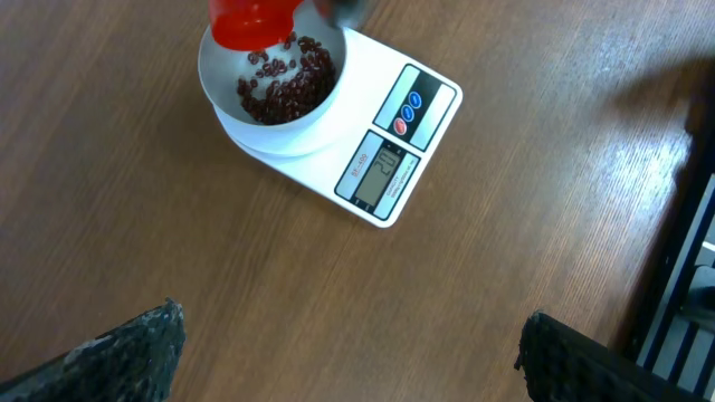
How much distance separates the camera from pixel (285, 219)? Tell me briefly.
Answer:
35.3 centimeters.
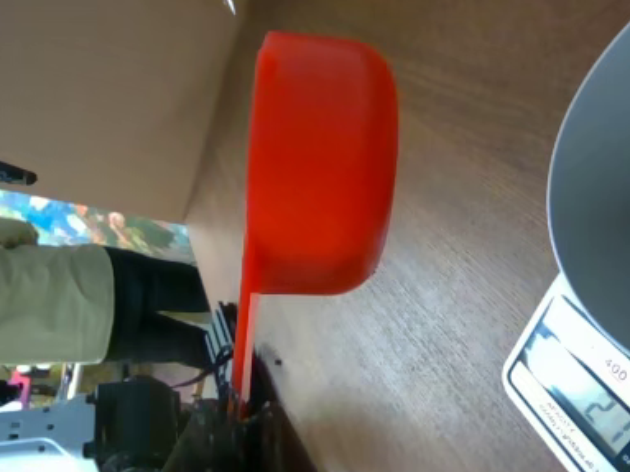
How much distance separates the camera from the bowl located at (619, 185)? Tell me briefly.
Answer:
19.5 centimeters.
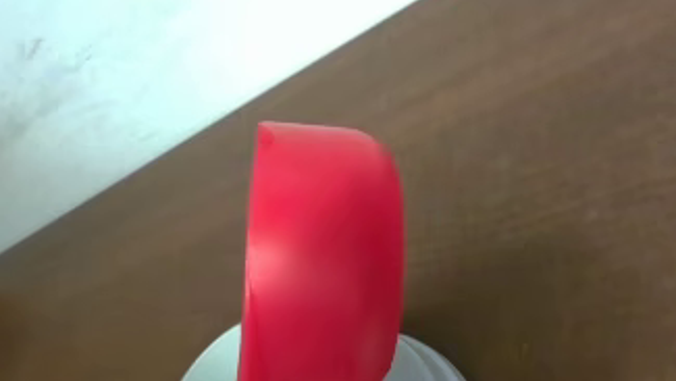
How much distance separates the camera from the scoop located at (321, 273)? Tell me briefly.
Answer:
10.3 centimeters.
